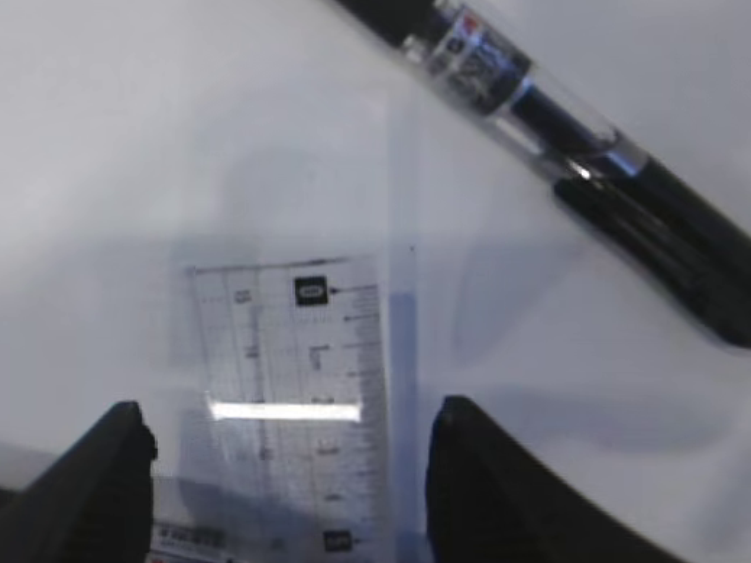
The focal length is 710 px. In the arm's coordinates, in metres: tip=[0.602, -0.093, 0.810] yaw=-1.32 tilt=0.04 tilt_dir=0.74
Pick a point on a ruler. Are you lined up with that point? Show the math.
Ruler: pixel (290, 330)
Going straight down, the gripper lands at: (284, 419)
Error right in the picture ≈ 0.002 m
Error up in the picture ≈ 0.018 m
Picture right, in the arm's axes = (cos(yaw), sin(yaw)) = (cos(-1.32), sin(-1.32)) = (0.248, -0.969)
Picture up, in the arm's axes = (-sin(yaw), cos(yaw)) = (0.969, 0.248)
Move = error right · picture right + error up · picture up = 0.002 · (0.248, -0.969) + 0.018 · (0.969, 0.248) = (0.018, 0.003) m
Goal = tip + move = (0.602, -0.093) + (0.018, 0.003) = (0.620, -0.090) m
Distance to move = √(0.018² + 0.003²) = 0.018 m
Lined up (within 0.02 m)? 0.018 < 0.02, so yes
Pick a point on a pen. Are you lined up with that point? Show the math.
Pen: pixel (601, 174)
Going straight down, the gripper lands at: (284, 419)
Error right in the picture ≈ 0.052 m
Error up in the picture ≈ 0.040 m
Picture right, in the arm's axes = (cos(yaw), sin(yaw)) = (cos(-1.32), sin(-1.32)) = (0.248, -0.969)
Picture up, in the arm's axes = (-sin(yaw), cos(yaw)) = (0.969, 0.248)
Move = error right · picture right + error up · picture up = 0.052 · (0.248, -0.969) + 0.040 · (0.969, 0.248) = (0.052, -0.040) m
Goal = tip + move = (0.602, -0.093) + (0.052, -0.040) = (0.654, -0.133) m
Distance to move = √(0.052² + (-0.040)²) = 0.066 m
Lined up (within 0.02 m)? 0.066 ≥ 0.02, so no
